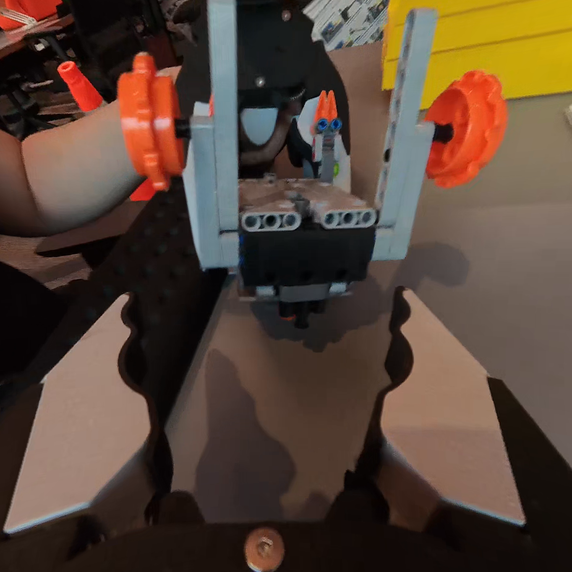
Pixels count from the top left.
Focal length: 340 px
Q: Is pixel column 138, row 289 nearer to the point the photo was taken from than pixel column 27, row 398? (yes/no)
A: no
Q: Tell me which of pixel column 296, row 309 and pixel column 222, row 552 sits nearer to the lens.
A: pixel column 222, row 552
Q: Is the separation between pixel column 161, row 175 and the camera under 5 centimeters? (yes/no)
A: no
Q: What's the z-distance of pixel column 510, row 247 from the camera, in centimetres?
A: about 22.5 centimeters
